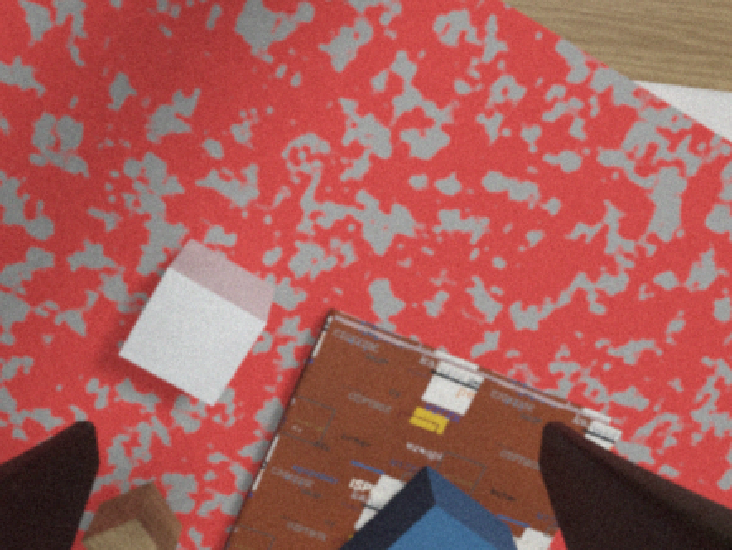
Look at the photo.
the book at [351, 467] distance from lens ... 26.6 centimetres.
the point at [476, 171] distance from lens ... 24.3 centimetres.
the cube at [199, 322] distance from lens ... 21.7 centimetres.
